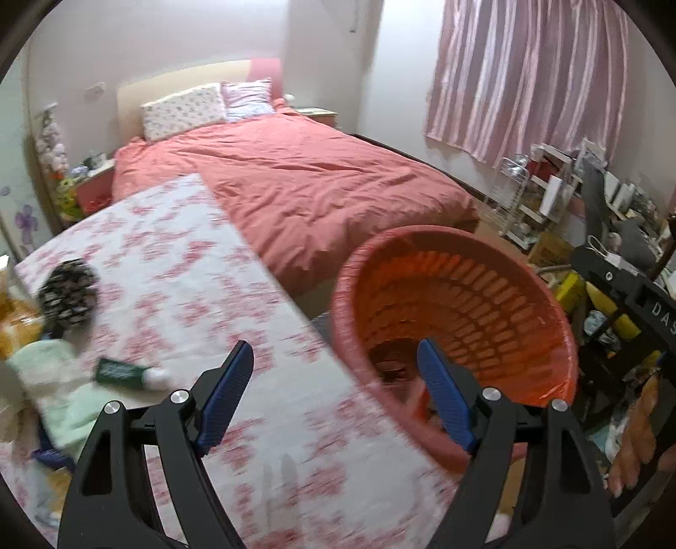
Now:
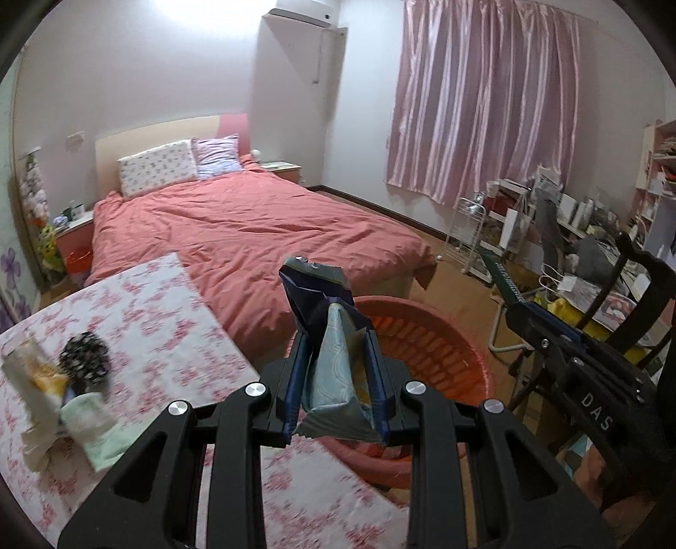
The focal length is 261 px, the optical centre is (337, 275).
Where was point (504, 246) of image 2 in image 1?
[545, 213]
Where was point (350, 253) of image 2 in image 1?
[393, 194]
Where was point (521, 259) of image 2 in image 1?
[560, 229]
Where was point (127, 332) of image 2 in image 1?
[126, 259]
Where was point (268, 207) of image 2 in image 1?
[303, 146]
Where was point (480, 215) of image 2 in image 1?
[522, 177]
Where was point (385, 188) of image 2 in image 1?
[424, 141]
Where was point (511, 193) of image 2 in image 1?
[555, 160]
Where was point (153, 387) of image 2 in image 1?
[146, 328]
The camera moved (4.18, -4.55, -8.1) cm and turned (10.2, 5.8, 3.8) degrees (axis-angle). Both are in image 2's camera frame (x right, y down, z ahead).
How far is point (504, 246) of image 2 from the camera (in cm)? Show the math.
In image 1: (545, 213)
Lens distortion: too large to triangulate
Depth by eye ≈ 152.0 cm
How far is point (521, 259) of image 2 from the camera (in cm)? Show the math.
In image 1: (560, 229)
Lens distortion: too large to triangulate
Depth by eye ≈ 149.5 cm
